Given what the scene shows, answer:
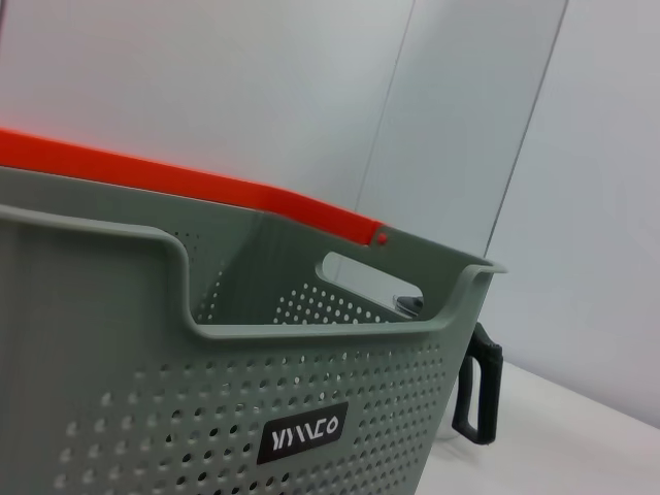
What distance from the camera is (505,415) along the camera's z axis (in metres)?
0.734

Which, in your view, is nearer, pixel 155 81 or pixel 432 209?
pixel 155 81

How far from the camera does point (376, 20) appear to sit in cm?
63.3

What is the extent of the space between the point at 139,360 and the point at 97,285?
3.6 cm

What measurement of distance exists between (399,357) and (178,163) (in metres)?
0.262

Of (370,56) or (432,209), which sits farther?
(432,209)

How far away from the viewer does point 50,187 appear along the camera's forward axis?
0.433 metres

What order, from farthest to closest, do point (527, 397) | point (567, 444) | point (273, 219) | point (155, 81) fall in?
point (527, 397) > point (567, 444) > point (273, 219) > point (155, 81)

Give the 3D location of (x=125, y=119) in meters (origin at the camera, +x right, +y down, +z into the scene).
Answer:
(-0.146, -0.098, 0.466)

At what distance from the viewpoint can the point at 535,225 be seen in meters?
0.972

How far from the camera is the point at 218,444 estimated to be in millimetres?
268

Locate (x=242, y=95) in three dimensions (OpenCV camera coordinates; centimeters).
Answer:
(-6.9, -13.3, 53.8)

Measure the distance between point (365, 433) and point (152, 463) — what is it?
13.5 centimetres

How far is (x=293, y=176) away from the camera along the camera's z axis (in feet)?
2.019

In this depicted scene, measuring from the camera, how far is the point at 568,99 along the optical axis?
0.945 m

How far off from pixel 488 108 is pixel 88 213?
23.13 inches

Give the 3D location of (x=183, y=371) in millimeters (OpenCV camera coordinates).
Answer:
(-54, 46, 243)

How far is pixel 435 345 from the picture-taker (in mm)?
381

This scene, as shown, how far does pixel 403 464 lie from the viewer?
1.307 feet

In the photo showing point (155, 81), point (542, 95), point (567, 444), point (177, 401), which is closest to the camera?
point (177, 401)

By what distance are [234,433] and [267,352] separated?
0.128 ft

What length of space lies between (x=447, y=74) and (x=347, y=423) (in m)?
0.541

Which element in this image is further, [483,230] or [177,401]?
[483,230]
